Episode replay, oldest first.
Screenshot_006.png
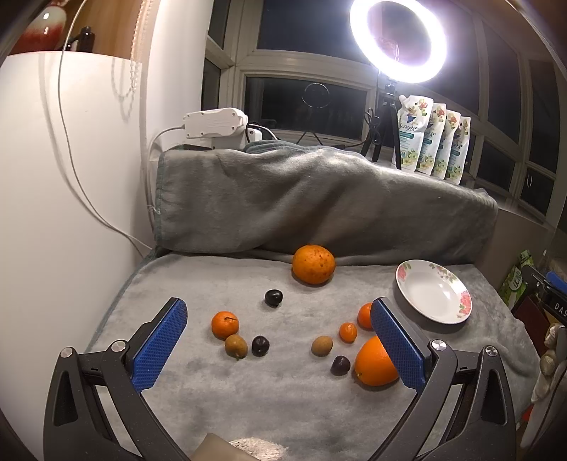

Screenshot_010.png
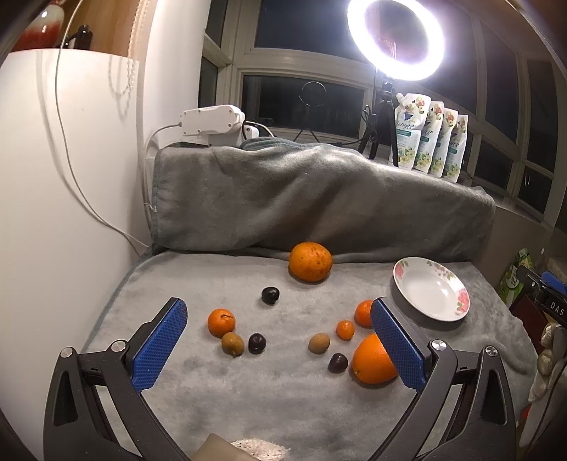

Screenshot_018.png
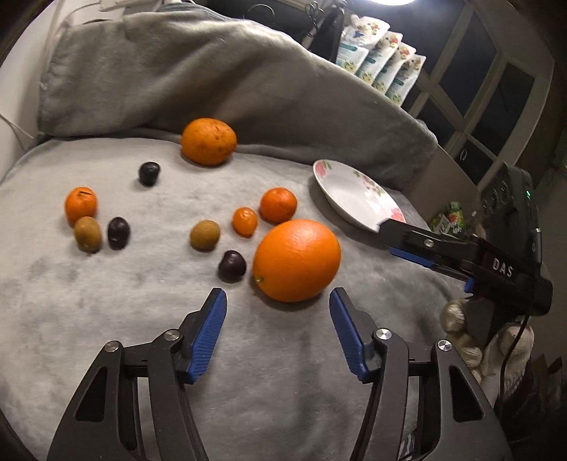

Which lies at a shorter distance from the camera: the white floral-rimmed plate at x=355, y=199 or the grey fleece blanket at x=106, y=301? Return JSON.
{"estimate": "grey fleece blanket"}
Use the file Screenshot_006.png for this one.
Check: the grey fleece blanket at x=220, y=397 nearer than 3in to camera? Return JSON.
{"estimate": false}
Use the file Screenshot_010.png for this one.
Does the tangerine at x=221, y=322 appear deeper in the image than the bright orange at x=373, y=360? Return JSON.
{"estimate": true}
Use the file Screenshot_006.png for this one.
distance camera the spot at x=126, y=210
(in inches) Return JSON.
{"estimate_in": 12.5}
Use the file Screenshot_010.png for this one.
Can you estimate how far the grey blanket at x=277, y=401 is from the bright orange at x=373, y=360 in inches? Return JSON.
{"estimate_in": 4.5}
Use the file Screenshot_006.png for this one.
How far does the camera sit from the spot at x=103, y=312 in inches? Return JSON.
{"estimate_in": 9.6}
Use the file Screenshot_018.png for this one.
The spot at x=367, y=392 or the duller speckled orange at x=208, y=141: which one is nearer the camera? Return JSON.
{"estimate": "spot at x=367, y=392"}
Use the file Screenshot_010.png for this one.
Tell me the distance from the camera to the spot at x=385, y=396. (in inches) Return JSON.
{"estimate_in": 7.3}
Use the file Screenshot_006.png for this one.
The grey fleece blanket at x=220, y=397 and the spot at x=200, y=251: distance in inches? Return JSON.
{"estimate_in": 10.9}
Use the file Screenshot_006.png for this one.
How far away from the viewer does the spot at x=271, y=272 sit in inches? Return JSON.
{"estimate_in": 15.2}
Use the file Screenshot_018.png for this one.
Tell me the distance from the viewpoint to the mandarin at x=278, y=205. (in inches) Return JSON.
{"estimate_in": 8.9}
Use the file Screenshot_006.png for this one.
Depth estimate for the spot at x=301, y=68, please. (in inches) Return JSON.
{"estimate_in": 32.3}
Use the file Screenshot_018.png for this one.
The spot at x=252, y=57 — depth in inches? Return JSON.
{"estimate_in": 8.9}
